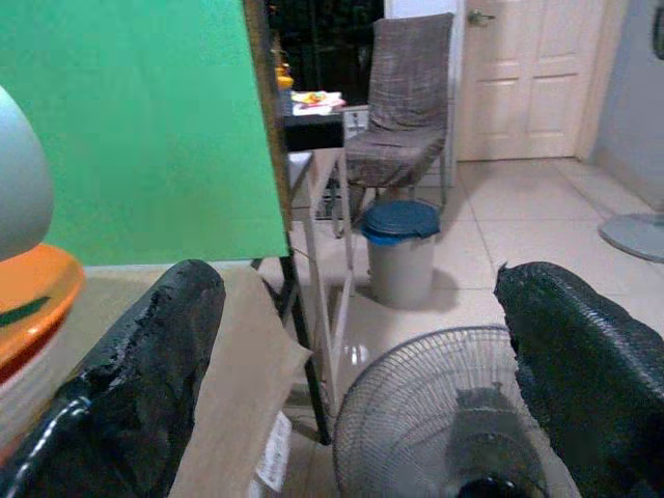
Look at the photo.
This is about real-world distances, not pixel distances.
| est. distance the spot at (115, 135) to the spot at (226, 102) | 10.3 cm. |
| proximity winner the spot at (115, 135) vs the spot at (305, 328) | The spot at (115, 135). |
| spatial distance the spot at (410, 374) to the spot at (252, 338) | 28.2 cm. |
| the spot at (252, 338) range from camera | 36.6 cm. |
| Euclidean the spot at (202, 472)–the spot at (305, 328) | 49.4 cm. |
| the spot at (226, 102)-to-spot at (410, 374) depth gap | 24.2 cm. |
